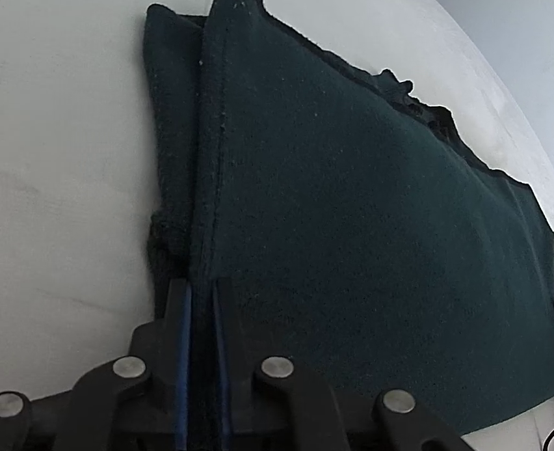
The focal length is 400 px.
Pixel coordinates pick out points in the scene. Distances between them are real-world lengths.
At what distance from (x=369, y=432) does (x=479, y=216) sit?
260 millimetres

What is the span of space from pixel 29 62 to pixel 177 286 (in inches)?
4.81

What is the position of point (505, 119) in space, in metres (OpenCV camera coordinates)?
(0.480, -0.198, 0.708)

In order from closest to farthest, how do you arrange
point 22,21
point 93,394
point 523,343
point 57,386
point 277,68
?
1. point 93,394
2. point 57,386
3. point 22,21
4. point 277,68
5. point 523,343

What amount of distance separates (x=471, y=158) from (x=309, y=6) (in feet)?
0.74

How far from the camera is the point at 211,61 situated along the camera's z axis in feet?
0.59

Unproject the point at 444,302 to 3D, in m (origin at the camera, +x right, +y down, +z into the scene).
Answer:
(0.094, 0.043, 0.207)

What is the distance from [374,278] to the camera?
0.595 ft

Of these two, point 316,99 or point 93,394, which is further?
point 316,99

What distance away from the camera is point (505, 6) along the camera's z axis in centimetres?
162.0

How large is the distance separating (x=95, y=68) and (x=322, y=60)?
0.14m

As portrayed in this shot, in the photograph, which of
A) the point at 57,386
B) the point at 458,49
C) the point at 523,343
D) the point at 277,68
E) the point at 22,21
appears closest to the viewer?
the point at 57,386

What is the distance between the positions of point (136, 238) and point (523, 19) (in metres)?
2.16

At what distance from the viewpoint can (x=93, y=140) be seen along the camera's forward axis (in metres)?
0.14

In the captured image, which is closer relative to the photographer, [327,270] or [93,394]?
[93,394]

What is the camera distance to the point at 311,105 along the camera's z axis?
21.0cm

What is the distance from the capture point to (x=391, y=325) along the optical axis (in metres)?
0.18

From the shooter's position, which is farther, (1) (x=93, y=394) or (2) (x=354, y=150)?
(2) (x=354, y=150)

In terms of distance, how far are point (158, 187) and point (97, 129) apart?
36 millimetres

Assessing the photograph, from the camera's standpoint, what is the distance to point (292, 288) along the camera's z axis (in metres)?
0.15

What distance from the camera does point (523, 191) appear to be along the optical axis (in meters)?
0.43

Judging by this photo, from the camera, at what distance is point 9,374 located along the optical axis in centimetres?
9.0

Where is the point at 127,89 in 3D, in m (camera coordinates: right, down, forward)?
(-0.068, -0.063, 0.168)
